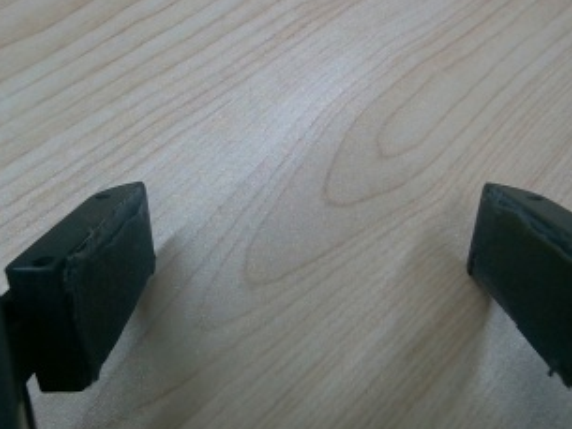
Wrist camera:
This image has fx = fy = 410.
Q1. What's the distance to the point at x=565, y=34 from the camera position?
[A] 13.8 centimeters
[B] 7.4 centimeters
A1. A

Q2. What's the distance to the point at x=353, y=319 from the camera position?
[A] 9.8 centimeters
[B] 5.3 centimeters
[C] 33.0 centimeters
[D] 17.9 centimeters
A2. A

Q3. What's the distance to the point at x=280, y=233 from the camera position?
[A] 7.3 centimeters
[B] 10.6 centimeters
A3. B

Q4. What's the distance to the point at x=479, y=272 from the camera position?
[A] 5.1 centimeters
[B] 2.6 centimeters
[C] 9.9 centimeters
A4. C

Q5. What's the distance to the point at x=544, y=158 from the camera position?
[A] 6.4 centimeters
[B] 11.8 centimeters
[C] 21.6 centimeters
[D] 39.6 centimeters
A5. B

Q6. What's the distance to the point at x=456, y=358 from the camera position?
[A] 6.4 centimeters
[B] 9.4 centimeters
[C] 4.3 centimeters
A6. B

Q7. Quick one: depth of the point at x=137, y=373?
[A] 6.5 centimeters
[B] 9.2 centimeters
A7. B

